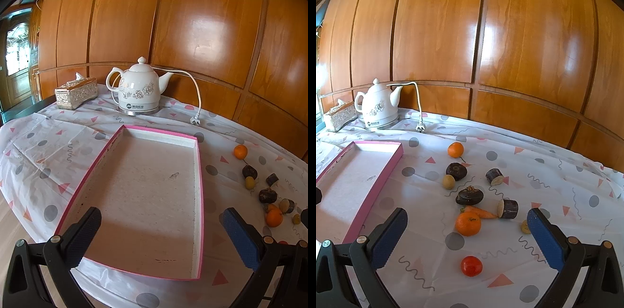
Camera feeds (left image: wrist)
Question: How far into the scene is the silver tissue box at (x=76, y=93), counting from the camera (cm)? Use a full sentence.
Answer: From where the picture was taken, the silver tissue box at (x=76, y=93) is about 48.5 cm away.

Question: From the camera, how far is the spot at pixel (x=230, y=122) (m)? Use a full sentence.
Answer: The spot at pixel (x=230, y=122) appears at a camera distance of 0.476 m.

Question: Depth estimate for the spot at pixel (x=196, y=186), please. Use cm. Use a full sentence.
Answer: Seen from the camera, the spot at pixel (x=196, y=186) lies at a depth of 24.7 cm.

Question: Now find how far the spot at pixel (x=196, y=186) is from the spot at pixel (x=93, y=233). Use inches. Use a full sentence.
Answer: From the spot at pixel (x=93, y=233) to the spot at pixel (x=196, y=186) it is 7.9 in.

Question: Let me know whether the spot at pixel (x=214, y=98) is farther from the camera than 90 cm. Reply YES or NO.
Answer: NO

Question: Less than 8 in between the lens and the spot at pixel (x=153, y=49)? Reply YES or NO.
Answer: NO

